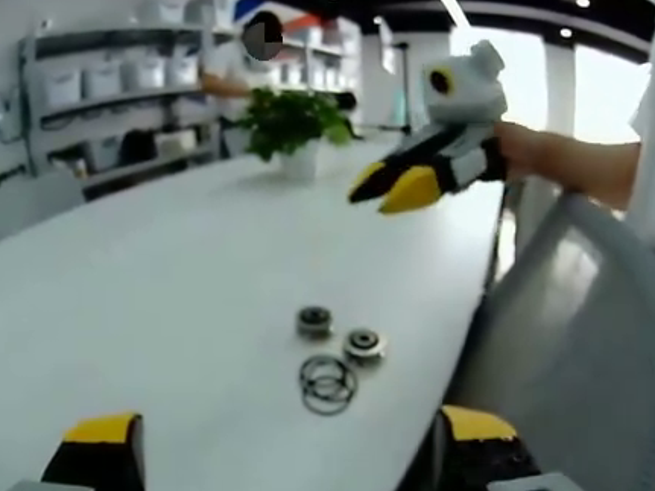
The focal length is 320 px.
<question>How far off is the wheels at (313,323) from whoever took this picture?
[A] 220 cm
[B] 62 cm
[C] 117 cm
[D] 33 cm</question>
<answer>[D] 33 cm</answer>
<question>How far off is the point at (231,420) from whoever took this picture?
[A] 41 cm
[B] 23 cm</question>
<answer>[B] 23 cm</answer>
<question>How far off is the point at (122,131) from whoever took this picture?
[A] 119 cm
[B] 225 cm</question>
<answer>[B] 225 cm</answer>
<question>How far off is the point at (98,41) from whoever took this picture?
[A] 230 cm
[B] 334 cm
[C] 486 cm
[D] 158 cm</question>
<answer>[D] 158 cm</answer>
